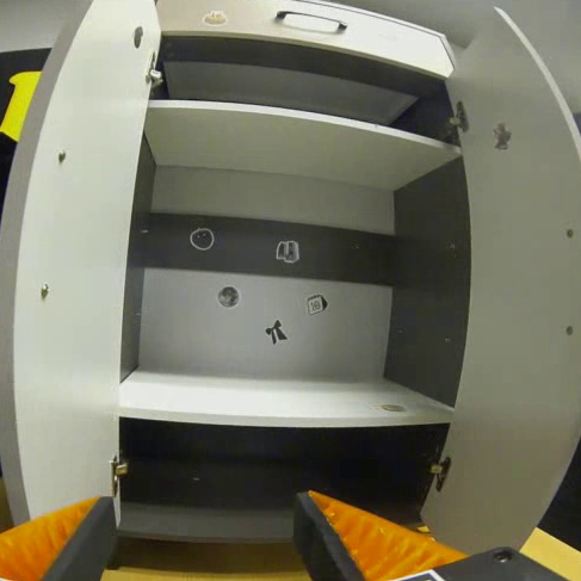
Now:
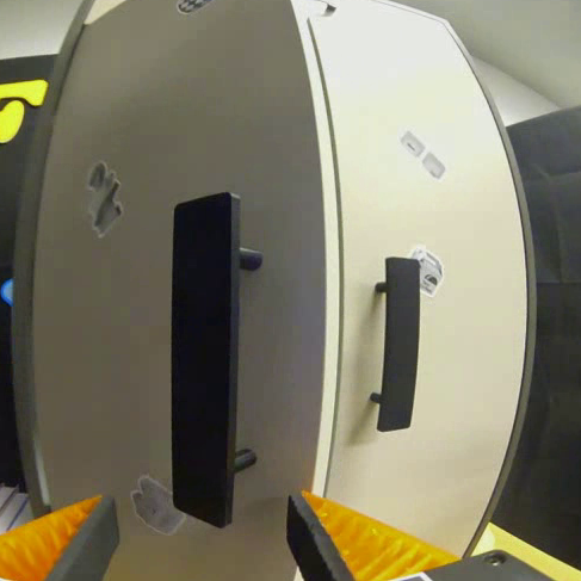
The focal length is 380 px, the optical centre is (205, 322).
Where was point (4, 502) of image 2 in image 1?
hidden
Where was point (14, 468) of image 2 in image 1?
hidden
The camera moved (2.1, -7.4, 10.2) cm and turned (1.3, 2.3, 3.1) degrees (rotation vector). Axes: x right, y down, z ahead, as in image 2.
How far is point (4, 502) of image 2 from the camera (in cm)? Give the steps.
Same point in image 1: hidden, so can't triangulate
Estimated depth: about 44.9 cm
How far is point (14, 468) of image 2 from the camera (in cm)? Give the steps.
Same point in image 1: hidden, so can't triangulate
Estimated depth: about 73.6 cm
